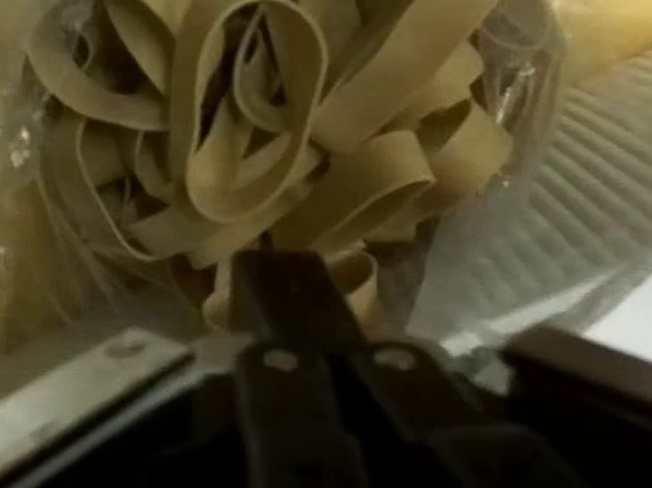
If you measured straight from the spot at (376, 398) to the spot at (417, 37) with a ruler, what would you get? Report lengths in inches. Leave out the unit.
4.6
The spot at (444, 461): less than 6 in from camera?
Yes
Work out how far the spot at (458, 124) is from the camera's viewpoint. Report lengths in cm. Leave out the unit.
24.1
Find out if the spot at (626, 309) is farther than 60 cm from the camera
No
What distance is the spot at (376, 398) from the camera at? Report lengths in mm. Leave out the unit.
125
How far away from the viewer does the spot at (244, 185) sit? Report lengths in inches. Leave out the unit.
8.8
